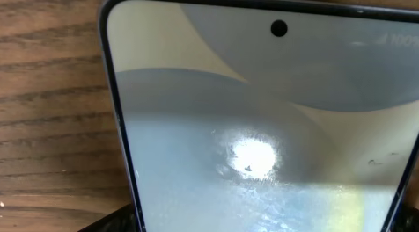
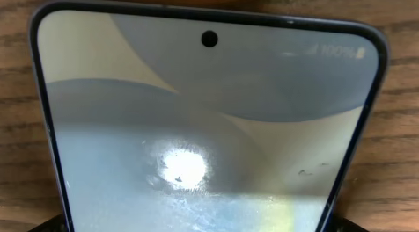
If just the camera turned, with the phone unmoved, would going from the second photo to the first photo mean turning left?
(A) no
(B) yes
B
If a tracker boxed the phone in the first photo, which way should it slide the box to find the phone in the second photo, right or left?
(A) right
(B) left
B
